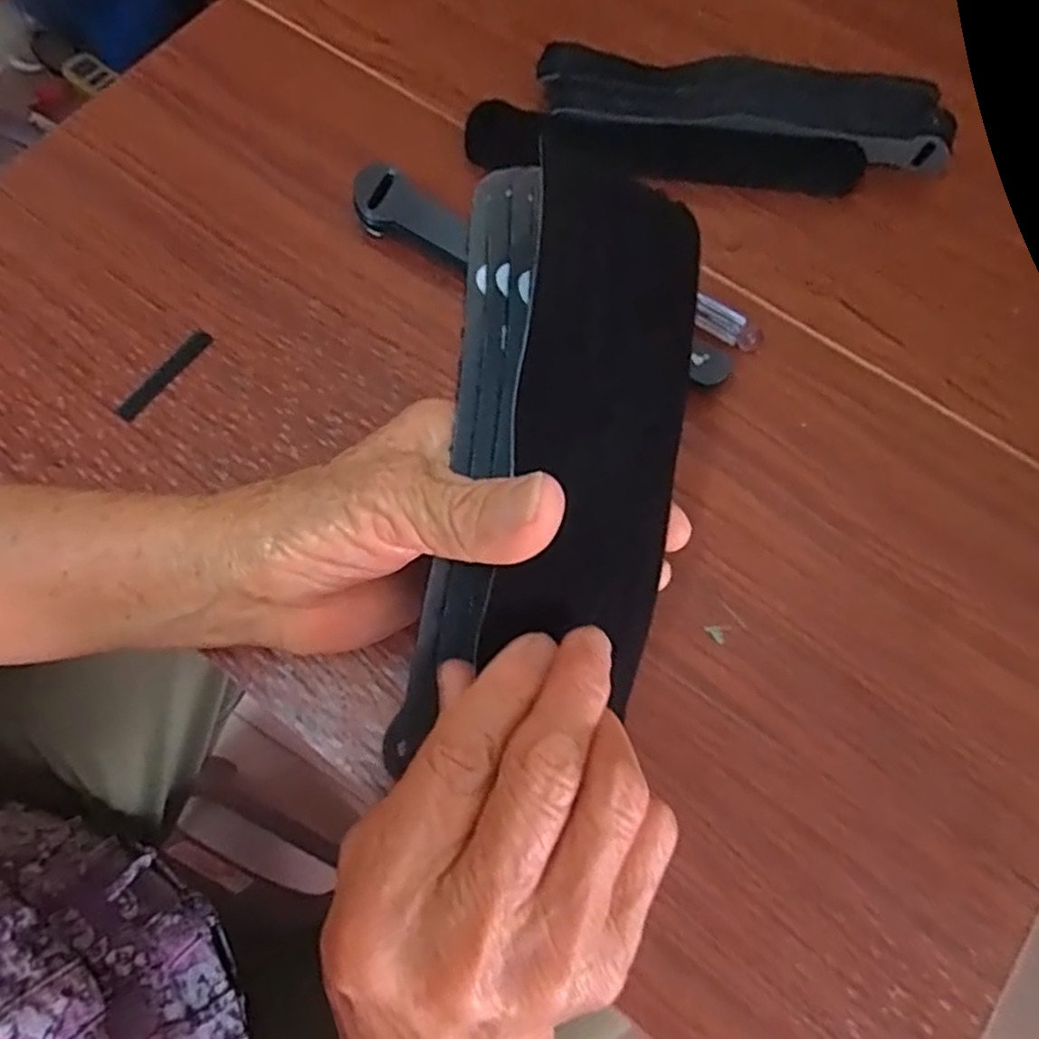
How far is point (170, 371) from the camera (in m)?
0.34
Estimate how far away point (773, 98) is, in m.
0.35
